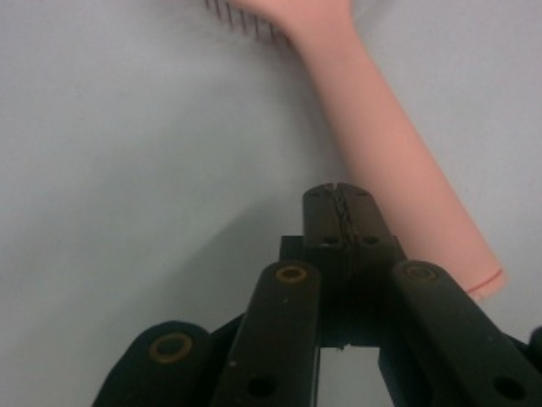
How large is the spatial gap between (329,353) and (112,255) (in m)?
0.09

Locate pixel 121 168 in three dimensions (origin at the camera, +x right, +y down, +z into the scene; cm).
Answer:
(-5.6, -1.3, 14.3)

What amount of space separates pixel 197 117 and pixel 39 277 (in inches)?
3.27

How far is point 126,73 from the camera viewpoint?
14.7 cm

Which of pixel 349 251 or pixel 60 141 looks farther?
pixel 60 141

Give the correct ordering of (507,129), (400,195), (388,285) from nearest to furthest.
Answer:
1. (388,285)
2. (400,195)
3. (507,129)

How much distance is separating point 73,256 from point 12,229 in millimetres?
26

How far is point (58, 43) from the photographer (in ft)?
0.50

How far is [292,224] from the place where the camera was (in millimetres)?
135

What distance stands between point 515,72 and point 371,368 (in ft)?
0.40

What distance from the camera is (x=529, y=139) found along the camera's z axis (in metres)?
0.13

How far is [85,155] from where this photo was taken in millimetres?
145

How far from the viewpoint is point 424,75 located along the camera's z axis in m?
0.14

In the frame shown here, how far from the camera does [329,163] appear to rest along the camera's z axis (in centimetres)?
13.6

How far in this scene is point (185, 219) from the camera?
139mm

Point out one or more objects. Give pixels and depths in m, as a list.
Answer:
- handle [390,170]: 0.096 m

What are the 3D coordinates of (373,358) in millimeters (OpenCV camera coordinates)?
(36, 55, 127)

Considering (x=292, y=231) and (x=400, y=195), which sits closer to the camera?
(x=400, y=195)
